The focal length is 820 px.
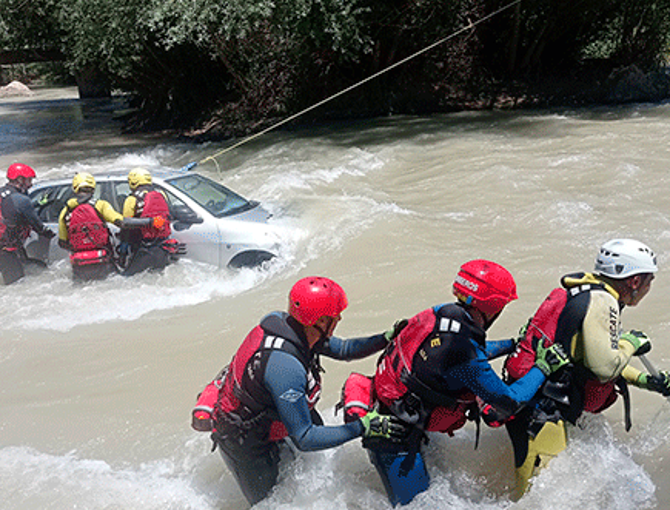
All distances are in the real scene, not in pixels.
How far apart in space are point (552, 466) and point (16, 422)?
148 inches

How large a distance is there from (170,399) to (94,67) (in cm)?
1687

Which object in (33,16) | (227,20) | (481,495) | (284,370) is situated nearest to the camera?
(284,370)

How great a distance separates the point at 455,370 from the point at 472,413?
42cm

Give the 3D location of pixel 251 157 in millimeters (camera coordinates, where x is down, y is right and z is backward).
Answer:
(-2002, -1721, -16998)

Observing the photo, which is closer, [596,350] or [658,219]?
[596,350]

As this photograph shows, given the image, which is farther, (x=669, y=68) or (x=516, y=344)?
(x=669, y=68)

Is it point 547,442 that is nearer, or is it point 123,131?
point 547,442

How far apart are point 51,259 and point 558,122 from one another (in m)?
11.9

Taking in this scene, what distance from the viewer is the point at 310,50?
18566mm

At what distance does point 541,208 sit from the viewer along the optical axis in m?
10.3

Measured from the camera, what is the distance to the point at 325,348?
4032 mm

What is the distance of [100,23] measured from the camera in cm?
1739

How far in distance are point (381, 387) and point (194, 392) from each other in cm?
254

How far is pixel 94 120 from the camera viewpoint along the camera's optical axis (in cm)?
2750

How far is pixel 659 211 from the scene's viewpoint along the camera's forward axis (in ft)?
32.4

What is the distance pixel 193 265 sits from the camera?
8.42 meters

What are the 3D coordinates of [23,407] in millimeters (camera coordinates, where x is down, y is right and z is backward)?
(1135, -2317, -6018)

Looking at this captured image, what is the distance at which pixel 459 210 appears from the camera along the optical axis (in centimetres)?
1077

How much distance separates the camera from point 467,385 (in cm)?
370

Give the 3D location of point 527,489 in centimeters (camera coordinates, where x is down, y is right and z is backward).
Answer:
(116, 96, -409)

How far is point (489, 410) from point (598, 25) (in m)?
20.1

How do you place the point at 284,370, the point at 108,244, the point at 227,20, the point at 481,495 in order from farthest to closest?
the point at 227,20 > the point at 108,244 > the point at 481,495 > the point at 284,370
